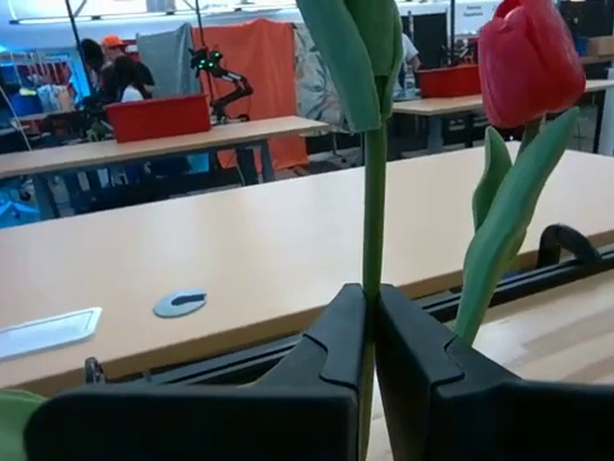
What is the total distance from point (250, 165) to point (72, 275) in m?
2.381

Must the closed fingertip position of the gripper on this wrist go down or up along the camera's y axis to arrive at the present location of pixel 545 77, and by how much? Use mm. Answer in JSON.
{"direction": "up", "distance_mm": 68}

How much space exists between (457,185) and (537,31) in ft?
3.043

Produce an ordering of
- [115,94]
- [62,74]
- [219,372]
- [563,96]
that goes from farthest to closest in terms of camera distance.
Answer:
[62,74], [115,94], [219,372], [563,96]

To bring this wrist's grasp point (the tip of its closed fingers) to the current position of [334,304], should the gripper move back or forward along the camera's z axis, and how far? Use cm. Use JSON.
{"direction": "back", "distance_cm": 1.9}

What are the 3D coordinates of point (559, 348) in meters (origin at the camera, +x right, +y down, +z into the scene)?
(0.262, 0.123, 0.410)

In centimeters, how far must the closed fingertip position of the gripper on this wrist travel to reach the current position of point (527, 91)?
8.6

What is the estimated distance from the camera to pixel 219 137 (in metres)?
2.480

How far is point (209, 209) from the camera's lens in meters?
1.064

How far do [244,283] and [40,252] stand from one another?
534mm

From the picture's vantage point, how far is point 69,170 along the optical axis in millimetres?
2178

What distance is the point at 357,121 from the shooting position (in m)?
0.082

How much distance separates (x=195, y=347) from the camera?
1.728 feet

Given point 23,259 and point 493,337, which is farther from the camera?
point 23,259

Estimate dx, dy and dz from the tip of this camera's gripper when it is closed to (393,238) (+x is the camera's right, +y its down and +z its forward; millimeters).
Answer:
(139, -5, 632)

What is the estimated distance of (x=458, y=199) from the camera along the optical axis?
0.906 meters

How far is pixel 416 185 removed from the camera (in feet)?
3.431

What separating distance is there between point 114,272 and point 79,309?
0.423 feet

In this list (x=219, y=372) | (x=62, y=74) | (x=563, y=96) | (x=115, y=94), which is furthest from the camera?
(x=62, y=74)

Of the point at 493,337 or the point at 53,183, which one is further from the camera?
the point at 53,183

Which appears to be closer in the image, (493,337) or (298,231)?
(493,337)

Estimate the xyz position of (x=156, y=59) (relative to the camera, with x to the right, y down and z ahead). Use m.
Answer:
(-1.127, -1.287, 3.188)

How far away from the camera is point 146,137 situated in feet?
8.743

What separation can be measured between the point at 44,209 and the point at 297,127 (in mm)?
1539

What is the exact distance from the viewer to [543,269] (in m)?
0.529

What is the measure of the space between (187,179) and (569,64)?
2893 millimetres

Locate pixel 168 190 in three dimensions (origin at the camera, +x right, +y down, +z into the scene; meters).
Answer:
(-0.911, -0.266, 2.796)
